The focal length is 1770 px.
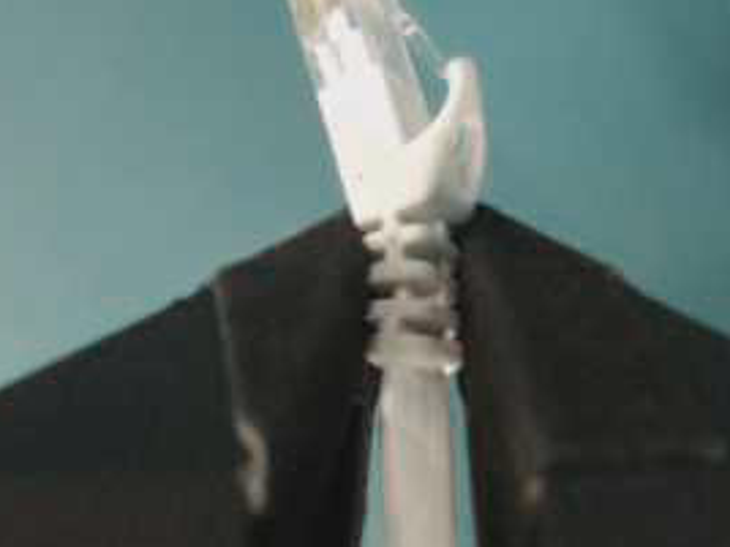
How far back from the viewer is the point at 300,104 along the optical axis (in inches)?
9.12

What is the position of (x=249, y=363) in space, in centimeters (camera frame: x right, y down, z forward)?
(-0.6, 0.5, 10.0)

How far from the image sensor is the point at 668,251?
0.735 ft

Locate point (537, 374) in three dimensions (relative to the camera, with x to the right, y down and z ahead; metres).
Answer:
(0.010, 0.006, 0.098)

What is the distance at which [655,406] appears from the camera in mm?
93

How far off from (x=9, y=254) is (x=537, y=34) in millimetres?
77

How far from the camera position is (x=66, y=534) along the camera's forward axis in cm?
8.0

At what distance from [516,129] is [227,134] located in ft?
0.12

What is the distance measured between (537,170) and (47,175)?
66 millimetres

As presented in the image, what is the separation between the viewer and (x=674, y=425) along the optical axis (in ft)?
0.30

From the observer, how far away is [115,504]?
0.08m

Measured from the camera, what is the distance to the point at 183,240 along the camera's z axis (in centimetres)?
23.6

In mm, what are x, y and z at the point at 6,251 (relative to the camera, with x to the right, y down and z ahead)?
(-48, -3, 241)

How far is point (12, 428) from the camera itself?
0.296 feet

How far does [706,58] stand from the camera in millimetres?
221
